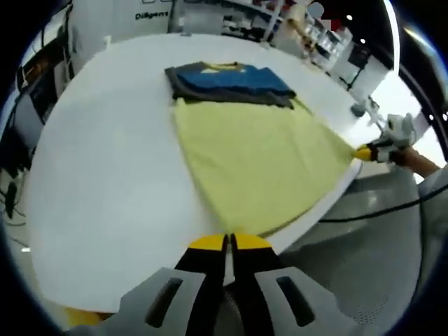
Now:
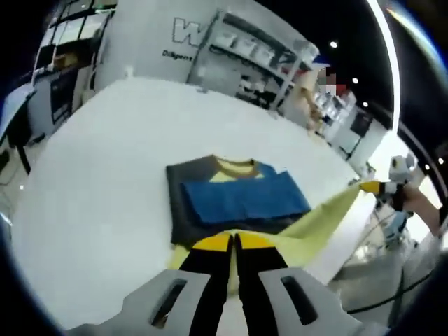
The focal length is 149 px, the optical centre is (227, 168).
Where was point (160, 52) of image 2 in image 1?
[133, 17]
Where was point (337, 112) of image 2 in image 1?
[333, 45]
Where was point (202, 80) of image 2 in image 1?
[183, 28]
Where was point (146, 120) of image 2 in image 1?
[136, 66]
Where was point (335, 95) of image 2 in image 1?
[330, 30]
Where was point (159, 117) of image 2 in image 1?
[148, 61]
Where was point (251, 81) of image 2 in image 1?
[235, 20]
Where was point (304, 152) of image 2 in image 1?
[301, 75]
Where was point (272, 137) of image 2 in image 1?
[265, 61]
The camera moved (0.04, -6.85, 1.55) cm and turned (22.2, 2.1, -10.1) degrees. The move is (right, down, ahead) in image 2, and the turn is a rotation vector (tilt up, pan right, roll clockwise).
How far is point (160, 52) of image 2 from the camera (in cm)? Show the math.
Same point in image 1: (133, 17)
Lens distortion: too large to triangulate
Depth by eye ≈ 172.3 cm
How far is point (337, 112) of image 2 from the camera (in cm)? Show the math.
Same point in image 1: (333, 45)
Lens distortion: too large to triangulate
Depth by eye ≈ 315.0 cm
